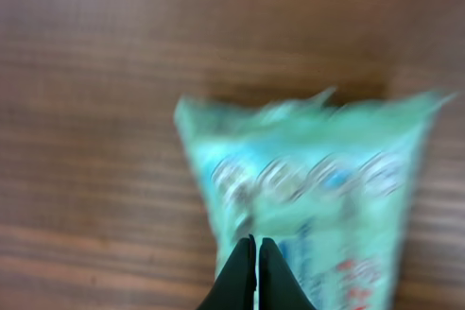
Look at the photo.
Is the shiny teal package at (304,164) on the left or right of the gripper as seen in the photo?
Right.
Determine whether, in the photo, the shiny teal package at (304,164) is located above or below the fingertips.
Above.
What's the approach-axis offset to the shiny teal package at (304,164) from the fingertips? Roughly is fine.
Approx. 2 centimeters.
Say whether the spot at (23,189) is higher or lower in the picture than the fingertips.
Higher.
